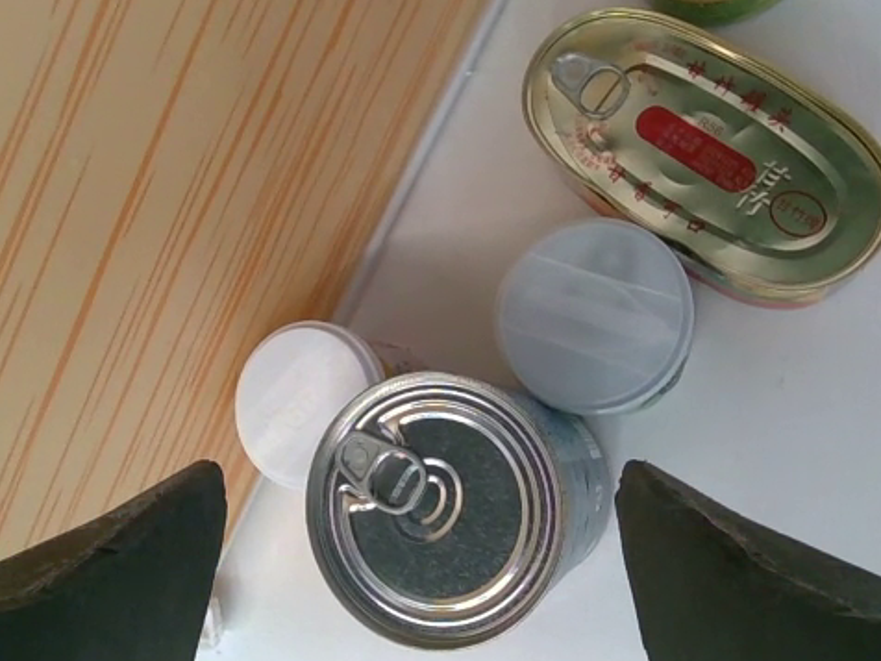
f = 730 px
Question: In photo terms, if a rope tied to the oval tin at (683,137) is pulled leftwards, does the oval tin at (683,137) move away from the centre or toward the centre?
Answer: Toward the centre

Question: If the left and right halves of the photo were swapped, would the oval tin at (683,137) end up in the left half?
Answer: Yes

